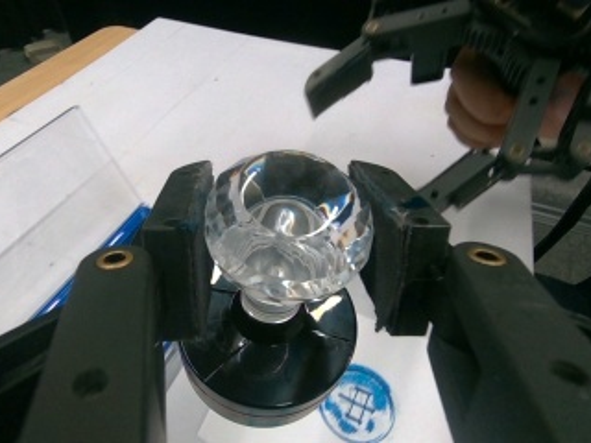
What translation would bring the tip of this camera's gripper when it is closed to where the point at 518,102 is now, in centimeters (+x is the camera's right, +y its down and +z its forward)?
(9.8, -4.6, 6.9)

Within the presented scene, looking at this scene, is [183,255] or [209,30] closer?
[183,255]

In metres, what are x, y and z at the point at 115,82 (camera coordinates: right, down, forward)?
(-0.209, -0.162, 0.446)

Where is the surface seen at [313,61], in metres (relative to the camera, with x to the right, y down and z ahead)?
(0.021, -0.197, 0.497)

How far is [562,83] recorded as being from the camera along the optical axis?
184 millimetres

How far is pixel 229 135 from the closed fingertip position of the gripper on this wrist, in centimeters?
29.5

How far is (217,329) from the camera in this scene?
0.334 feet

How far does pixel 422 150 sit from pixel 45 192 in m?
0.314

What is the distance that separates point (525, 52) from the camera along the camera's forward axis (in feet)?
0.602

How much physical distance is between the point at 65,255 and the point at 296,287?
0.258m

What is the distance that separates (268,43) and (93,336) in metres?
0.536

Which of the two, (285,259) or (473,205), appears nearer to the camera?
(285,259)

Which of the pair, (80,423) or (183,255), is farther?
(183,255)

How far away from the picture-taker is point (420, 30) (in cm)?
19.5

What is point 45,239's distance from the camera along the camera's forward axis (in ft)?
0.934

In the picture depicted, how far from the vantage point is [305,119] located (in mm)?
411

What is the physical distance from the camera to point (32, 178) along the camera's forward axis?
0.225 m

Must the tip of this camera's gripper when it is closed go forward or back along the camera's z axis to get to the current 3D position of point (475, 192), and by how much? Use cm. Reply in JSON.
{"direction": "forward", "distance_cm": 6.8}

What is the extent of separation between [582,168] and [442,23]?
89 millimetres

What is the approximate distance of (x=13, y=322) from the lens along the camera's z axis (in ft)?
0.783

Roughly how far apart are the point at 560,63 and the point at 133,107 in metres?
0.370

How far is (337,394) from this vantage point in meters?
0.226

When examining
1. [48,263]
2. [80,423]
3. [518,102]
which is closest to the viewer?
[80,423]

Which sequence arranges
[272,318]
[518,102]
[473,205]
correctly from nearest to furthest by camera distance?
[272,318]
[518,102]
[473,205]

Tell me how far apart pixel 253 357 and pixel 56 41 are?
8.008 feet

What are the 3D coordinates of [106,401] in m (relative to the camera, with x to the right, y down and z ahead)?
(-0.023, 0.022, 0.046)

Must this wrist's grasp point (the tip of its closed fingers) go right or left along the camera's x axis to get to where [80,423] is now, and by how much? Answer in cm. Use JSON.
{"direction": "left", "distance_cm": 2.0}
